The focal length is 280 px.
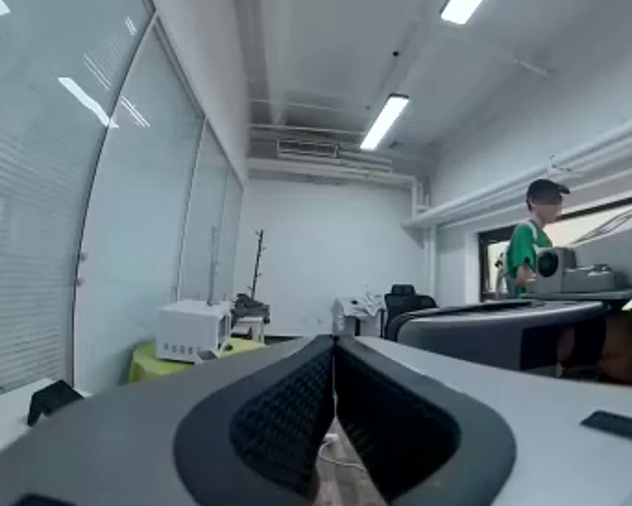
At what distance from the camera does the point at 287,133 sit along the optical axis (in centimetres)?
381.3

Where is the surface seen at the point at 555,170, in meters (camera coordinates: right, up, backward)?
(1.799, 0.546, -1.622)

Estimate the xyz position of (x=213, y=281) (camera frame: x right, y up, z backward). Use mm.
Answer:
(-1044, -310, -2825)

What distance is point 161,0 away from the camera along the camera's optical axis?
939 millimetres

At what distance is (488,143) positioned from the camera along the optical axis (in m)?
2.749

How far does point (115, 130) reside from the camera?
0.967 m

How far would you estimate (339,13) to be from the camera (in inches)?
74.34

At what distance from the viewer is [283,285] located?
13.281 feet

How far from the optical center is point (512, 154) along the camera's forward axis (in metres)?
2.397

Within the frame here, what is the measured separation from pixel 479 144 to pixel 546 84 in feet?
3.637

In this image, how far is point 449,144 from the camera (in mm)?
3517

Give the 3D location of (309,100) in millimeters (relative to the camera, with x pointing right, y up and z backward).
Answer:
(-102, 1965, -3263)

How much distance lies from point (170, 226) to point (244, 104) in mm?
2275

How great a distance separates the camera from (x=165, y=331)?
125.2cm

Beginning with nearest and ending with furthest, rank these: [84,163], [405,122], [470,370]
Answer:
[470,370] < [84,163] < [405,122]

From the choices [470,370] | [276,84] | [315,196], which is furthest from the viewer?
[315,196]

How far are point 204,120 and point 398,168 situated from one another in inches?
121.55

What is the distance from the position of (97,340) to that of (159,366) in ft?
0.955

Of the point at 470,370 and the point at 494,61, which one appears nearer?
the point at 470,370

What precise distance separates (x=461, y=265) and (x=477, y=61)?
2.569 metres

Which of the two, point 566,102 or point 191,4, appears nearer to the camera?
point 191,4

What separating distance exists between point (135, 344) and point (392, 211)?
3.871 metres

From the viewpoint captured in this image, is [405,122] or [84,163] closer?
[84,163]
